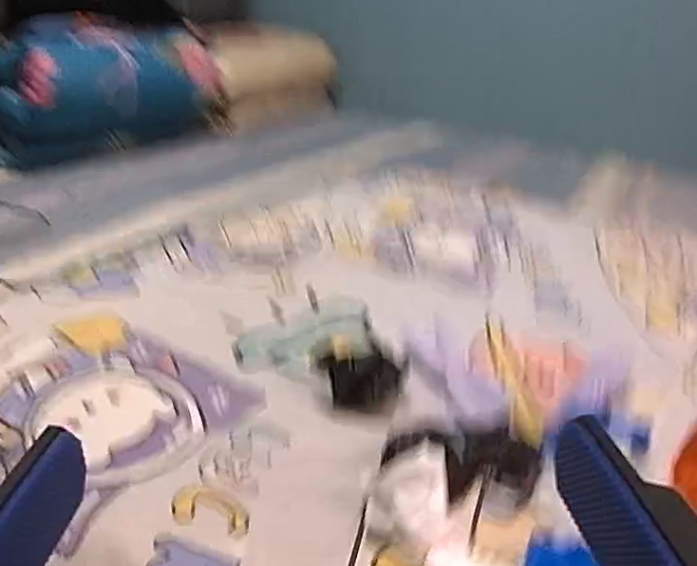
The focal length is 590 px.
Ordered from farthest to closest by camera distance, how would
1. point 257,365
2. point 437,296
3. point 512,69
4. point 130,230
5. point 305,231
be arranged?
point 512,69, point 130,230, point 305,231, point 437,296, point 257,365

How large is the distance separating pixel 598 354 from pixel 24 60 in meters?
1.40

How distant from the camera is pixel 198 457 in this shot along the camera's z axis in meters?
0.43

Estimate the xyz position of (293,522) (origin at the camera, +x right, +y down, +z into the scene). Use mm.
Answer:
(-36, 165, 377)

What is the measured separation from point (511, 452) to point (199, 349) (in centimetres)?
33.1

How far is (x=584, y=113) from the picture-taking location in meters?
1.70

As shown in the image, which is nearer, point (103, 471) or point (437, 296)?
point (103, 471)

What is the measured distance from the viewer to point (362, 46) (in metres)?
2.10

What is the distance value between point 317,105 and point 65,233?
4.436ft

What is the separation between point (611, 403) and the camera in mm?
514

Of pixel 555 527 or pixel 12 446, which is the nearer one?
pixel 555 527

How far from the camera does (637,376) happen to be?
554mm

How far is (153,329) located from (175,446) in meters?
0.21

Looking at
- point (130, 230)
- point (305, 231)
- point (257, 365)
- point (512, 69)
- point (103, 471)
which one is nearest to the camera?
point (103, 471)

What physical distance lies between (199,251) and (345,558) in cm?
55.6

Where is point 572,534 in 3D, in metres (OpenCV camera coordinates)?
(0.151, 0.168, 0.346)

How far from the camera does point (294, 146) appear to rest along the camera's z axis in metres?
1.65

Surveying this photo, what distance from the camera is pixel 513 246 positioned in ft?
2.83

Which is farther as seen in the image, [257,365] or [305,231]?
[305,231]

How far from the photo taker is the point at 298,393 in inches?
20.93

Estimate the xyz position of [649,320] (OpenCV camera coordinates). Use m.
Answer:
(0.367, 0.048, 0.645)

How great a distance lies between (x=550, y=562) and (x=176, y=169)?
1.28 metres

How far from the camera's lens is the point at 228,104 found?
175.4 cm
